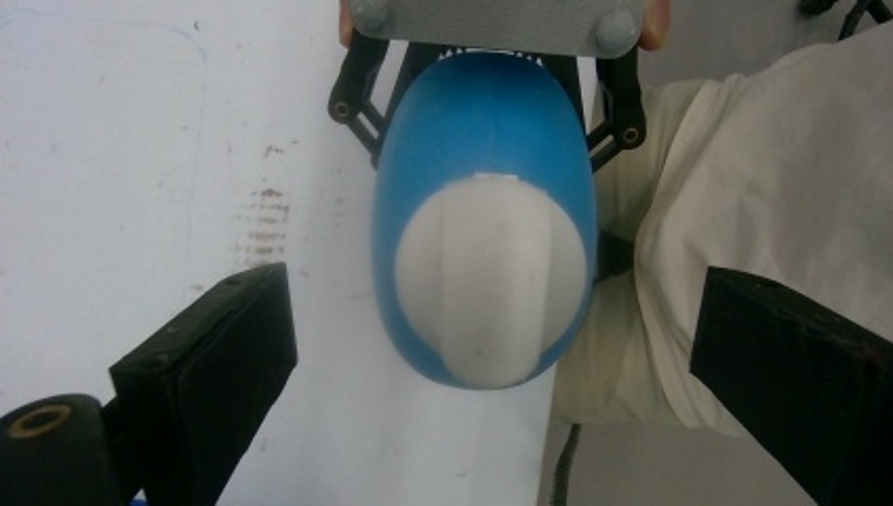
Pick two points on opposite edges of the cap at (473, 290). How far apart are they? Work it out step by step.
Actual span ~ 2.9 cm
Edge pixels: (430, 346), (548, 195)
Span in the image = sqrt((548 - 430)**2 + (346 - 195)**2) = 192 px
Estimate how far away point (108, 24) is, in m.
0.354
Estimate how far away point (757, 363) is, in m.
0.092
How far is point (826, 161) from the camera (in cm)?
35.9
